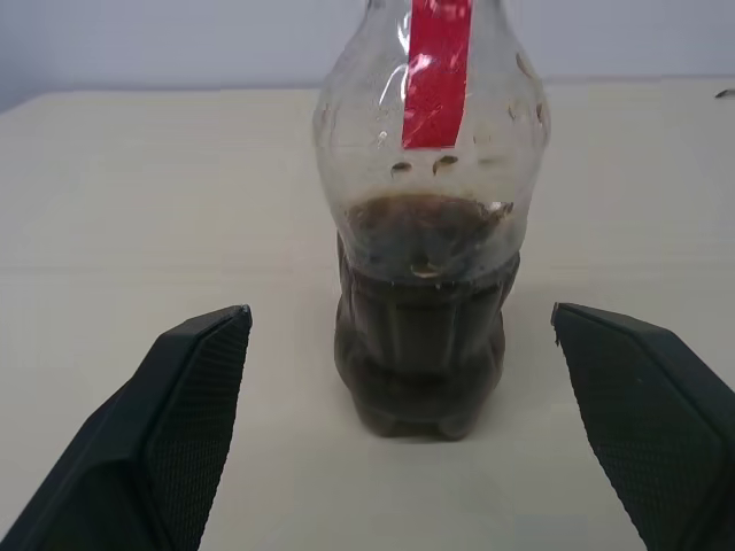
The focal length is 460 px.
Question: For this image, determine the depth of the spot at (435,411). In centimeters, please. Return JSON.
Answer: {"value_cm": 15.5}

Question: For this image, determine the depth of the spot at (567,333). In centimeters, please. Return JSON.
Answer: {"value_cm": 9.7}

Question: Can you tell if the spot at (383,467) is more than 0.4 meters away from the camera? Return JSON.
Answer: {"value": false}

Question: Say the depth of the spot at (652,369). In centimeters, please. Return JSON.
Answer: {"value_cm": 6.9}

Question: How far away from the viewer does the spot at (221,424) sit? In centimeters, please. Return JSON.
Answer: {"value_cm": 8.1}

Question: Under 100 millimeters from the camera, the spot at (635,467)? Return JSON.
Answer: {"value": true}

